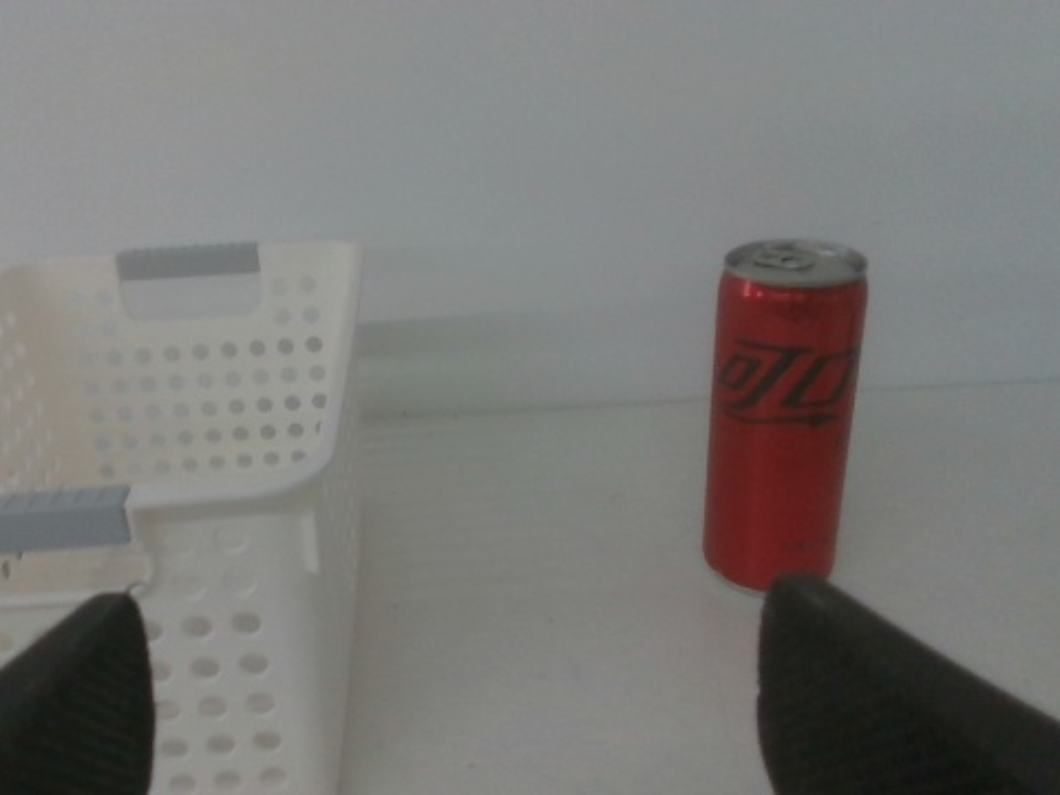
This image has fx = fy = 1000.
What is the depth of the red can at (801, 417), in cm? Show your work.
Real span ≈ 5.4 cm
Edges: (713, 410), (851, 421)
Span in the image = sqrt((851 - 713)^2 + (421 - 410)^2) = 138 px
Distance = focal length * real span / span in the image = 1000 * 5.4 / 138 = 39.1 cm
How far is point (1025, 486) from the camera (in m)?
0.51
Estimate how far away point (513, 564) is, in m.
0.48
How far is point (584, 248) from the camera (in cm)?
60.6
